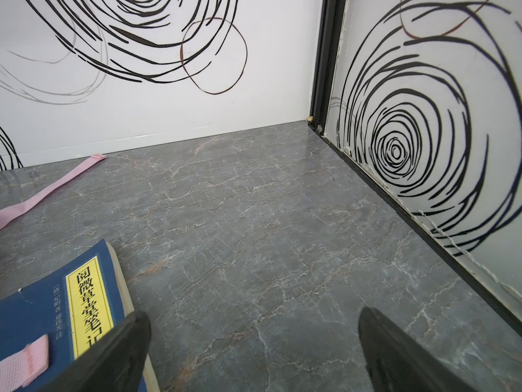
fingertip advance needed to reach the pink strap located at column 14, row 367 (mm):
31
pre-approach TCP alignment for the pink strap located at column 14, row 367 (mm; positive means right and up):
-176, -93
